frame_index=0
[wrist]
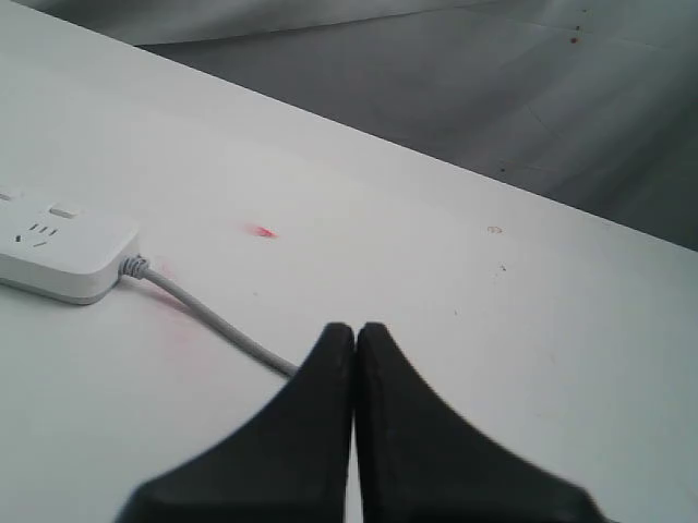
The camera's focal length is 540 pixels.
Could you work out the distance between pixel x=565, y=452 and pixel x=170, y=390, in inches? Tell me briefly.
The distance from pixel x=565, y=452 to pixel x=170, y=390 is 9.8 inches.
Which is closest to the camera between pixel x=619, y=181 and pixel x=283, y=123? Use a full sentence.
Between pixel x=283, y=123 and pixel x=619, y=181, the nearer to the camera turns out to be pixel x=283, y=123.
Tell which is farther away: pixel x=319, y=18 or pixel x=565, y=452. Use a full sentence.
Comparing how far pixel x=319, y=18 and pixel x=565, y=452 are from the camera, the farther is pixel x=319, y=18.
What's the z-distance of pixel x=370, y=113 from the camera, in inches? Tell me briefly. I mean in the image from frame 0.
The distance between the lens and pixel x=370, y=113 is 39.9 inches.
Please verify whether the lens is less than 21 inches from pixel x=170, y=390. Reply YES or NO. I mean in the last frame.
YES
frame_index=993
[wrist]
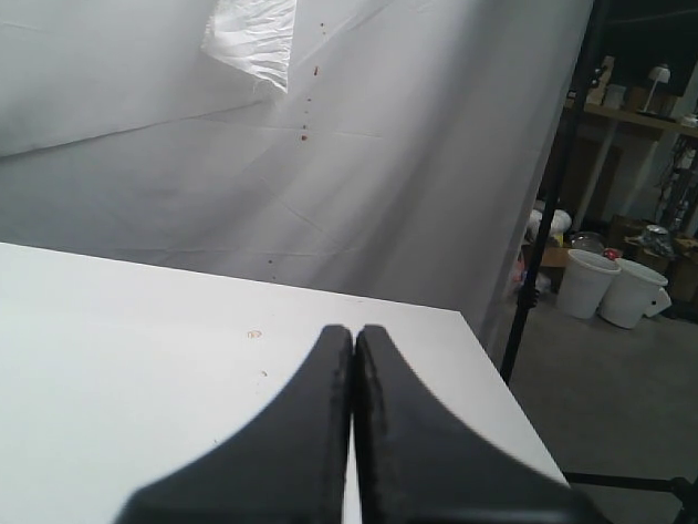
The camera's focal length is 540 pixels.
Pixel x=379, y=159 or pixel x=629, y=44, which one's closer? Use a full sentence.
In the comparison between pixel x=629, y=44 and pixel x=379, y=159, the closer to the camera is pixel x=379, y=159.
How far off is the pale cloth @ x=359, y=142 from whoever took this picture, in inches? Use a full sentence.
Looking through the camera, the pale cloth @ x=359, y=142 is about 39.1 inches away.
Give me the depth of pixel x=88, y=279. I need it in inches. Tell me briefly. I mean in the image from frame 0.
The picture puts pixel x=88, y=279 at a depth of 13.3 inches.
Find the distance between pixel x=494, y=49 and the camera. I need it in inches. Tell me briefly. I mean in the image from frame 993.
From the lens, pixel x=494, y=49 is about 37.1 inches away.
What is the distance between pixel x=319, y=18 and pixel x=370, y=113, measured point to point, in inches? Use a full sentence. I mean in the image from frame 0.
A straight line from pixel x=319, y=18 to pixel x=370, y=113 would be 7.5 inches long.
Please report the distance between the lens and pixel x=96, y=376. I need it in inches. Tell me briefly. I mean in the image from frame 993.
Pixel x=96, y=376 sits 18.3 inches from the camera.
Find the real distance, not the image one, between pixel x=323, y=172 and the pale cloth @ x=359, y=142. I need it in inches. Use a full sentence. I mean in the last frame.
The distance from pixel x=323, y=172 to the pale cloth @ x=359, y=142 is 3.4 inches.
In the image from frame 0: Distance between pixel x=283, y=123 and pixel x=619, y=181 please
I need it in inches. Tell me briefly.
The distance of pixel x=283, y=123 from pixel x=619, y=181 is about 26.1 inches.
